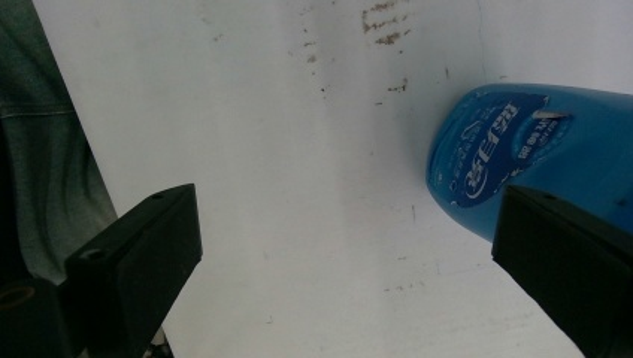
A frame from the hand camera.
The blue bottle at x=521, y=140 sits 14.2 cm from the camera.
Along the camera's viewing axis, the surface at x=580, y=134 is 11.6 cm out.
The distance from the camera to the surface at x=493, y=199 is 15.0 cm.
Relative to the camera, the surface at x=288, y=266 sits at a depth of 27.3 cm.
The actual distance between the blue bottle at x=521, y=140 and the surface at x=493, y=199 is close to 2.9 cm.
